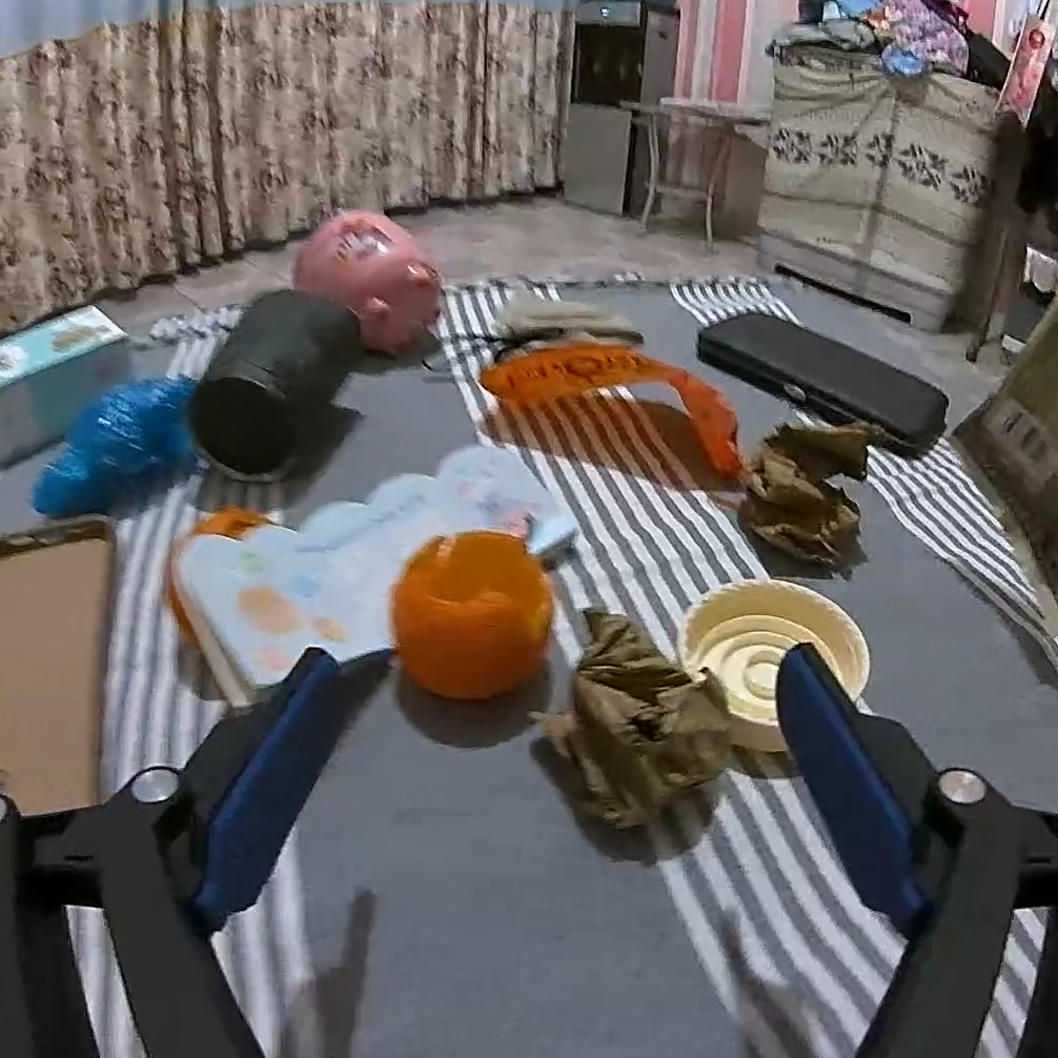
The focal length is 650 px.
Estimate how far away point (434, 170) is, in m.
2.50
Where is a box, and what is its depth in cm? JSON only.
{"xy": [37, 370], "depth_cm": 26.0}
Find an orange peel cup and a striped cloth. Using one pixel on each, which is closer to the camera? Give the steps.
Orange peel cup: pixel (473, 612), depth ≈ 16.6 cm
Striped cloth: pixel (452, 975), depth ≈ 11.7 cm
Compare the depths: 11.7 < 16.6
Closer: striped cloth
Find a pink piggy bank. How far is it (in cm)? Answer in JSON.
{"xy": [368, 281], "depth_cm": 33.4}
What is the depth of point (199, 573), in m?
0.15
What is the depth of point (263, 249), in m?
2.14
